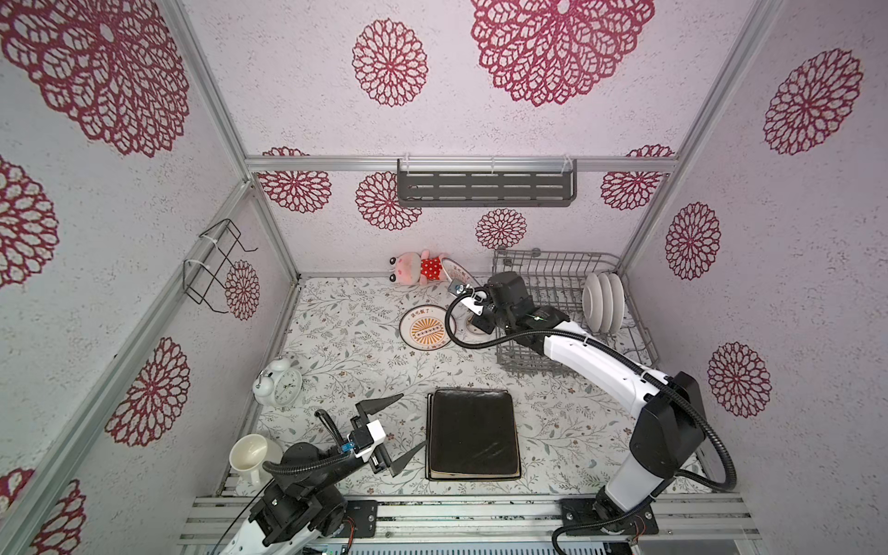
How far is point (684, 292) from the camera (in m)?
0.97
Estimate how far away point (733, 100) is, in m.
0.80
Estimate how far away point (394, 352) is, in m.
1.04
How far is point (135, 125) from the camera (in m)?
0.63
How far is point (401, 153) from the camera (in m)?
0.93
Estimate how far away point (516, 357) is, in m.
1.02
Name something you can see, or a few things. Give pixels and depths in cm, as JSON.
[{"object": "white alarm clock", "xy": [280, 385], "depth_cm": 87.2}]
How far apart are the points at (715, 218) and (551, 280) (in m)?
0.48
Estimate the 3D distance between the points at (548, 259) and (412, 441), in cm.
75.9
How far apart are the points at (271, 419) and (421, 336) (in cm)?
46.1
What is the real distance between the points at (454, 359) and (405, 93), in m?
0.71
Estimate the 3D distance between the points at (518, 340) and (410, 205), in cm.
62.6
